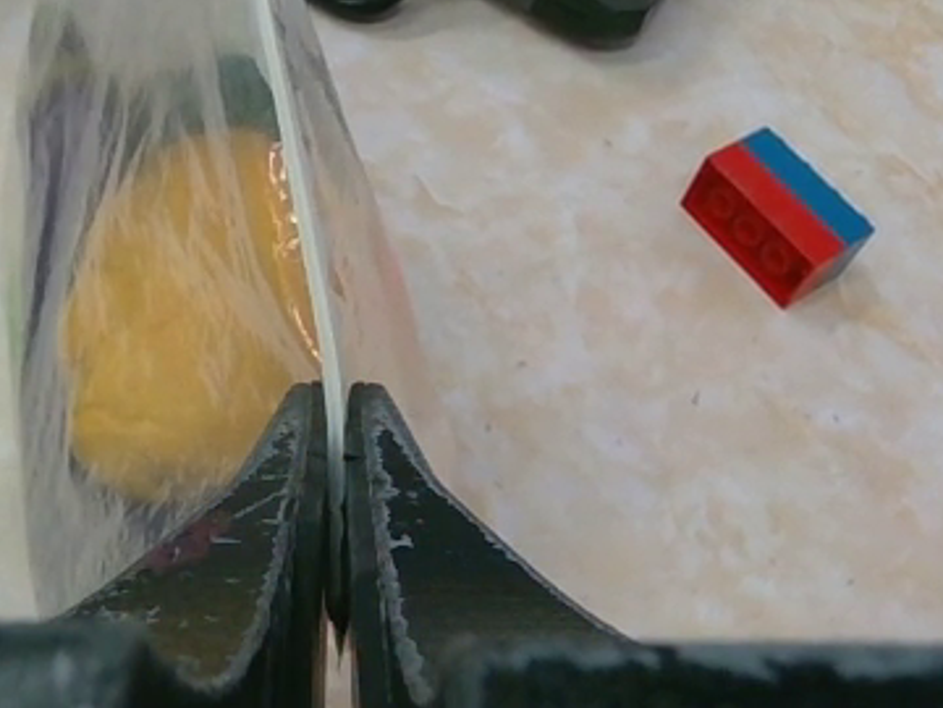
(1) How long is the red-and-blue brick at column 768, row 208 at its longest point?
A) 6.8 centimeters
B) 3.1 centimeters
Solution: A
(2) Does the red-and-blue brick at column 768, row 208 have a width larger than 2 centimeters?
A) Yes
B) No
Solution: A
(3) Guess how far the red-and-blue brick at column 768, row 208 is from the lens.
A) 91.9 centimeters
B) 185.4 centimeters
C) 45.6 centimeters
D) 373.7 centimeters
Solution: C
